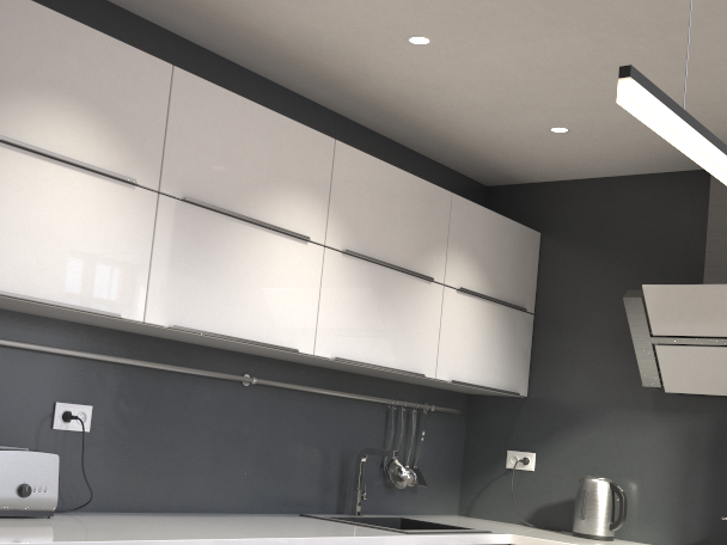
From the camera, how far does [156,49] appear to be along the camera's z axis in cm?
361

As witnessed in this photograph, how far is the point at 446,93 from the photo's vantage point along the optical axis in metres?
4.09

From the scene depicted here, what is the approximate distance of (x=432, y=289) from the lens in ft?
14.5

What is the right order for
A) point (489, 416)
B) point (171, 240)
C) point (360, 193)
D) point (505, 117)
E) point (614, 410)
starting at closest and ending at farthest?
point (171, 240)
point (360, 193)
point (505, 117)
point (614, 410)
point (489, 416)

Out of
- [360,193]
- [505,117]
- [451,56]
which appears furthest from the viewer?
[505,117]

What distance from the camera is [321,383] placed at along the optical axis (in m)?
4.32

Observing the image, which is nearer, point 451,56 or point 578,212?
point 451,56

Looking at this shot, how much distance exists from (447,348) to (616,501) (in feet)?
3.47

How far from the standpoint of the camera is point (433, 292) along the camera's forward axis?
14.5 feet

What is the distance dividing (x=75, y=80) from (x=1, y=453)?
1059 millimetres

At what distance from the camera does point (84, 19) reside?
3366 mm

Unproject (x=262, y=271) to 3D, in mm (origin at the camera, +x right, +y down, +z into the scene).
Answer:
(-340, -2, 3556)

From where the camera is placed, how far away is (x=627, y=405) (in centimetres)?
480

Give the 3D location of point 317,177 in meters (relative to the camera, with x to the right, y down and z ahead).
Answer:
(-0.17, -0.34, 3.81)

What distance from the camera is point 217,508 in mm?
3808

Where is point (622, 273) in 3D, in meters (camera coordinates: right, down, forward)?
(1.17, 0.01, 4.93)

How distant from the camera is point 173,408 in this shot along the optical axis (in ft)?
12.0

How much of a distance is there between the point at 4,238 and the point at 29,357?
558 millimetres

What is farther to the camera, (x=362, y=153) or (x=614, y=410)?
(x=614, y=410)

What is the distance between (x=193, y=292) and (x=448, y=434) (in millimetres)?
2182

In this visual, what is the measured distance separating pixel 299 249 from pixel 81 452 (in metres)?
1.03

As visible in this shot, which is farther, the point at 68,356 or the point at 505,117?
the point at 505,117

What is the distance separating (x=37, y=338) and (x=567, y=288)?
2720 mm
